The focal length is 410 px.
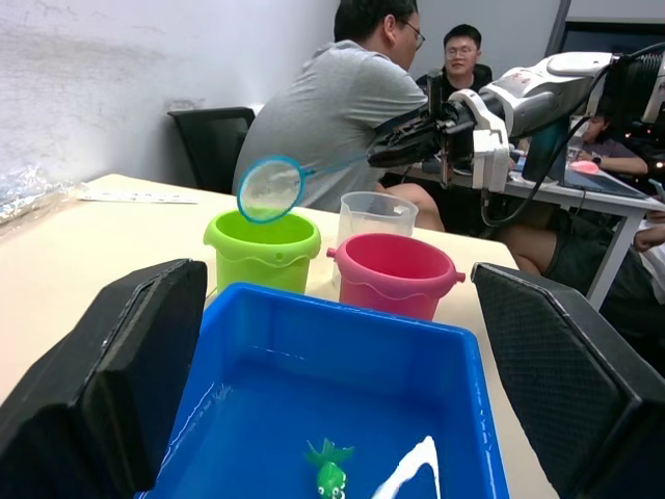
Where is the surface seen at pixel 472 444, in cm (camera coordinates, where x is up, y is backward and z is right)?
(-11.2, -22.6, 8.2)

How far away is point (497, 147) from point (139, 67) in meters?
0.827

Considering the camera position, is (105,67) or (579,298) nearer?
(579,298)

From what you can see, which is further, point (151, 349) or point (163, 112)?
point (163, 112)

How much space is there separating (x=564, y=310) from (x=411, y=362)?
26.6 centimetres

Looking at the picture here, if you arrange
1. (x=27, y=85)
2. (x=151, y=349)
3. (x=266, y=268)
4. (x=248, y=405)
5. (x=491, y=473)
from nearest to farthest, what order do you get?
(x=151, y=349) < (x=491, y=473) < (x=248, y=405) < (x=266, y=268) < (x=27, y=85)

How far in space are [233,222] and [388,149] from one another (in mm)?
187

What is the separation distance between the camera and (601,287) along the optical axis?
1.272m

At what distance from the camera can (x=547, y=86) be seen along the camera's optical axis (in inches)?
16.01

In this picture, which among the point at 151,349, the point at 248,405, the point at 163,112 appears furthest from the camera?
the point at 163,112

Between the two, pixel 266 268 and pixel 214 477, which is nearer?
pixel 214 477

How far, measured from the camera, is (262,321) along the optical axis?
0.340m

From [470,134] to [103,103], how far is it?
742 millimetres

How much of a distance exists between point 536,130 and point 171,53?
2.891 ft

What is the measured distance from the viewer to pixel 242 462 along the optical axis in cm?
26.2

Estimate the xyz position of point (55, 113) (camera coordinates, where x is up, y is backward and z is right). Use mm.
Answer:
(230, -723, -477)

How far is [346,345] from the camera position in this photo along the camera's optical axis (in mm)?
329

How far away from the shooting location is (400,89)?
0.927 m

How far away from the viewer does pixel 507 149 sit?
1.169ft

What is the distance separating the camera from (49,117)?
71.3 cm

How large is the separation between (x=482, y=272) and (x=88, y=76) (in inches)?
35.33

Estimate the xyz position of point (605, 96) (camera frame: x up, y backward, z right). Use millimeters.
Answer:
(140, -381, 265)

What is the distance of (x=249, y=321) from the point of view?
0.341 meters
